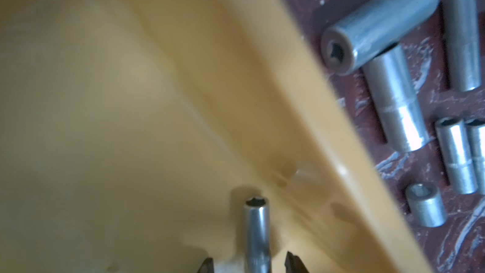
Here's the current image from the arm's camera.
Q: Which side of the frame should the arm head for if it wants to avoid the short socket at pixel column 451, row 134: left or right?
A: left
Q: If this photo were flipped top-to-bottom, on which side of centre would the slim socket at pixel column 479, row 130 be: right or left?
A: right
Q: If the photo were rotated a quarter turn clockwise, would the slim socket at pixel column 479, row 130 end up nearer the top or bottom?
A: bottom
